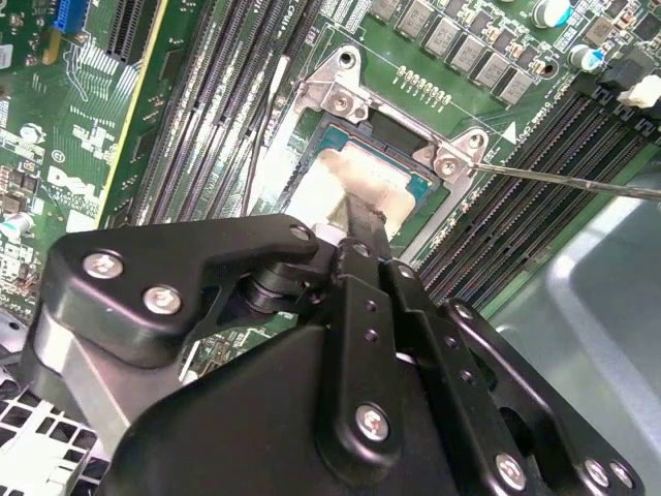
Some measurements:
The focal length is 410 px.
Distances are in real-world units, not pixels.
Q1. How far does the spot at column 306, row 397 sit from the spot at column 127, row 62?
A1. My estimate is 5.0 inches.

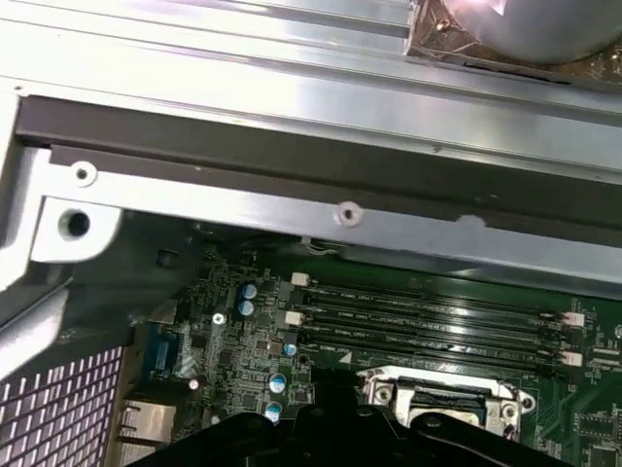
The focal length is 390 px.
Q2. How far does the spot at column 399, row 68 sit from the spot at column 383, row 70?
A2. My estimate is 0.5 inches.

